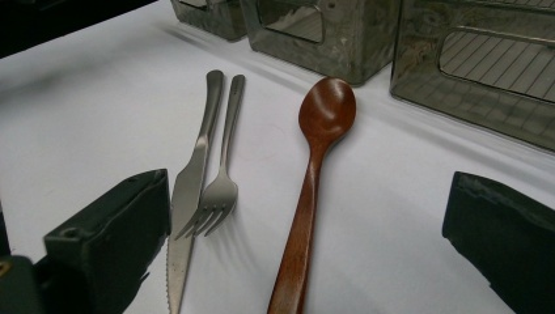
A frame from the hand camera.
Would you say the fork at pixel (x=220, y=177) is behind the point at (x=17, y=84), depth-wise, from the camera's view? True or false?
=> False
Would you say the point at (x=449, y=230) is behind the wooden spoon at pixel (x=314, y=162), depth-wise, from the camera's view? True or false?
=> False
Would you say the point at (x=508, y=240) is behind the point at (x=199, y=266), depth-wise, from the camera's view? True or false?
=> False
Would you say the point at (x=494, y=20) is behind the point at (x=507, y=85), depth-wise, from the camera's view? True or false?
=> False
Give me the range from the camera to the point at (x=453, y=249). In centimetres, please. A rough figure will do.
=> 14 cm
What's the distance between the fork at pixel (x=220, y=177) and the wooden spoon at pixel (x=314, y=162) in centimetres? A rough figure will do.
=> 6 cm
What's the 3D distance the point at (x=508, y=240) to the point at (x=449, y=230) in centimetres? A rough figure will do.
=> 2 cm
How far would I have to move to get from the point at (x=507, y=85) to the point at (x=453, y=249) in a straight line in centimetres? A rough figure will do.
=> 15 cm
